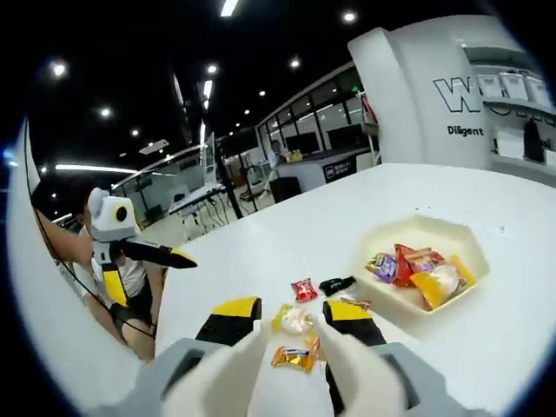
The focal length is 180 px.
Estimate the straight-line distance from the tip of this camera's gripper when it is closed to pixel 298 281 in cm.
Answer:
15.7

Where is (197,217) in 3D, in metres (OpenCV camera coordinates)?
(-1.833, 0.017, 3.397)

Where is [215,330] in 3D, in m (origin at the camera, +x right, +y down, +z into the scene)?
(-0.031, 0.049, 0.063)

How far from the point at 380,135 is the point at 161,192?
18.634ft

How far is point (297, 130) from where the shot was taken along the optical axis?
461.3 centimetres

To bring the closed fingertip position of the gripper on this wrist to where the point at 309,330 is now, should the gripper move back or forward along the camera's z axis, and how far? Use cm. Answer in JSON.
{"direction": "forward", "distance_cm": 4.8}

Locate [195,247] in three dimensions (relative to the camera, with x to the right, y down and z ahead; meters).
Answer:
(-0.290, 0.095, 0.520)

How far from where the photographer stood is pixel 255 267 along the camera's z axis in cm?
34.6

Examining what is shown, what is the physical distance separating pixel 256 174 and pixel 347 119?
2805 mm

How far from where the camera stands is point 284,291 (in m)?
0.262

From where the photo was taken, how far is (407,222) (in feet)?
0.949

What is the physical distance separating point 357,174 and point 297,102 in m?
4.213

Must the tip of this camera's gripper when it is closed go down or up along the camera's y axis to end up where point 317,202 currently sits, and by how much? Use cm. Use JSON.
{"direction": "up", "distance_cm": 10.2}

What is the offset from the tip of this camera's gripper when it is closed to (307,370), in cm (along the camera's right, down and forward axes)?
(0.7, 9.5, 0.5)

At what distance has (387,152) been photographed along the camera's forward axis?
221.5cm

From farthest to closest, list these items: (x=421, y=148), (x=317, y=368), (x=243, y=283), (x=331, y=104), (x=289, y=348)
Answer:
(x=331, y=104) → (x=421, y=148) → (x=243, y=283) → (x=289, y=348) → (x=317, y=368)

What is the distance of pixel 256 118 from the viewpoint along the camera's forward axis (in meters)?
5.320

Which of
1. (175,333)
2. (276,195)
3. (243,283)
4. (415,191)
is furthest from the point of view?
(276,195)

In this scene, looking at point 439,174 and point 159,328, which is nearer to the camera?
point 159,328

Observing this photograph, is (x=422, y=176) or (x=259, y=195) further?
(x=259, y=195)

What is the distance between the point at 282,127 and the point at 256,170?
5.104 feet

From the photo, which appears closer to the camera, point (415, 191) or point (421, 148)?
point (415, 191)

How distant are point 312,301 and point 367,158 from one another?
256.4cm

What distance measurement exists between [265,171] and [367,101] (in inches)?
133.96

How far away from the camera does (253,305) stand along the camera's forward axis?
0.091m

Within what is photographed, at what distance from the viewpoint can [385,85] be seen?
1.709 meters

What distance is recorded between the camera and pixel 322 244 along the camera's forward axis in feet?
1.180
